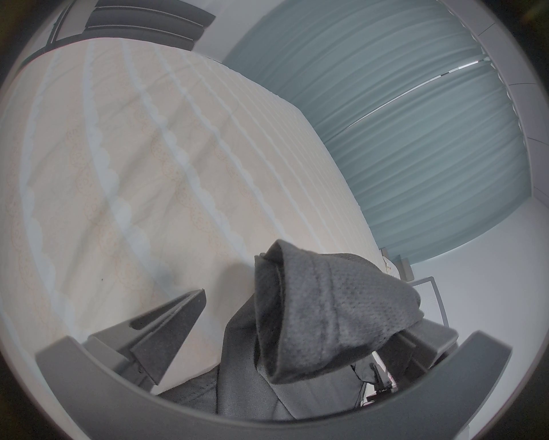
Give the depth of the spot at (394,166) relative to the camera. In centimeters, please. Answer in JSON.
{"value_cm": 107.0}
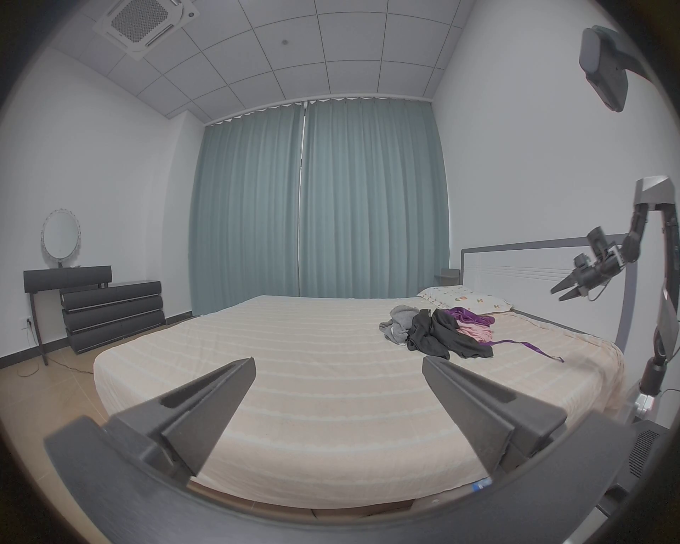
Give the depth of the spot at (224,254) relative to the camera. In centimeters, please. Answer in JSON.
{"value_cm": 204.4}
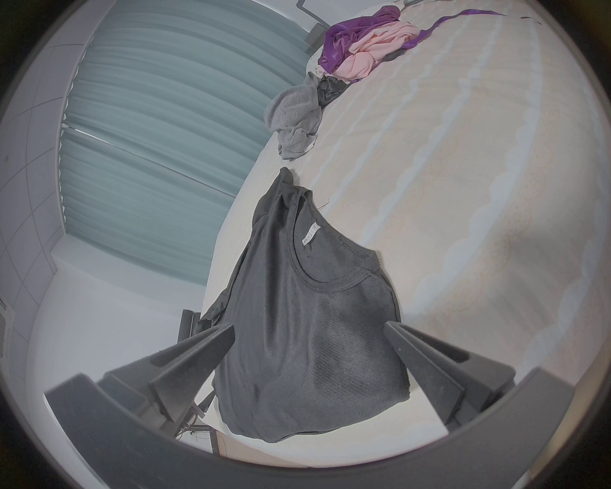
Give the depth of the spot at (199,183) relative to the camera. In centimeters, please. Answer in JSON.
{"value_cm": 140.9}
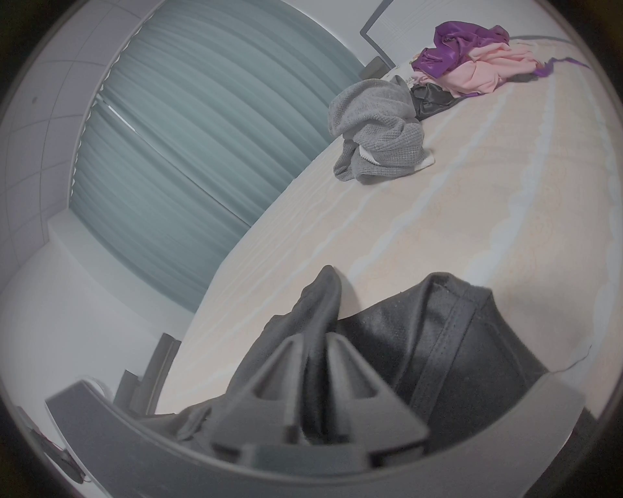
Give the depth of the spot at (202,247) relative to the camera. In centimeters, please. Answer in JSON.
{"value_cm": 152.1}
